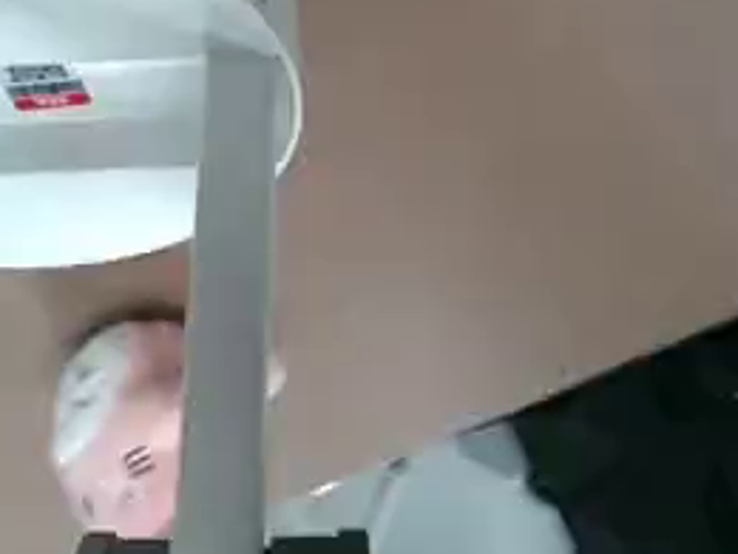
### Camera distance of point (628,421)?
(1) 43.0 cm
(2) 82.2 cm
(3) 22.5 cm
(4) 11.8 cm
2

### Give me the depth of point (310,410).
(1) 104.0 cm
(2) 56.0 cm
2

### What's the range from the camera to point (674,541)?
(1) 123.8 cm
(2) 80.1 cm
(3) 191.6 cm
2

### How far does the camera sit from point (302,399)?
(1) 54.6 cm
(2) 20.1 cm
(3) 33.1 cm
1

### What's the straight distance from point (674,541) over to point (424,379)?
(1) 90.9 cm
(2) 55.5 cm
(3) 148.8 cm
(4) 33.9 cm
4

